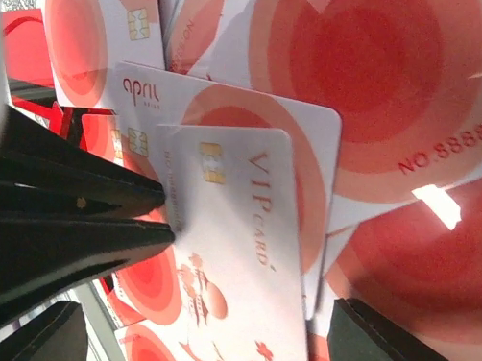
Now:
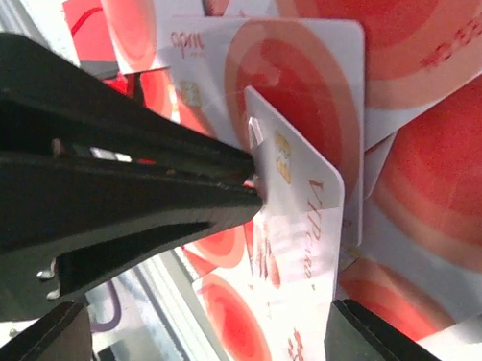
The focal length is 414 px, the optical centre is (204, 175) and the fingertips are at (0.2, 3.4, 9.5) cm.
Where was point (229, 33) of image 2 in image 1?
[192, 91]
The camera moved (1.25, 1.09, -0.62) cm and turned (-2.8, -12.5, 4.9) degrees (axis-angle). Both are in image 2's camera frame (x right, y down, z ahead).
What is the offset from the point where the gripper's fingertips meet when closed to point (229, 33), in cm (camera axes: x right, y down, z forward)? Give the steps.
Match in image 1: (192, 91)
Lens distortion: small
Without the rotation = (192, 91) rotated by (2.8, 12.5, -4.9) degrees = (275, 66)
Parallax in x = 275 - 229 = 46 px
Pixels from centre = 275 - 204 = 71 px
Depth = (focal length * move right - pixels from centre * move ahead) / parallax = (414 * 1.25 - 71 * (-0.62)) / 46 = (517.5 - (-44.02)) / 46 = 561.52 / 46 = 12.2 cm
Right of the camera = (x - centre x) * depth / focal length = (229 - 204) * 12.2 / 414 = 0.7 cm
Down from the camera = (y - centre y) * depth / focal length = (33 - 175) * 12.2 / 414 = -4.2 cm
Offset = (right, down, depth) - fingertips = (0.7, -4.2, 12.2) - (0.2, 3.4, 9.5) = (0.5, -7.6, 2.7) cm
If I closed now, would that point be between the fingertips? no
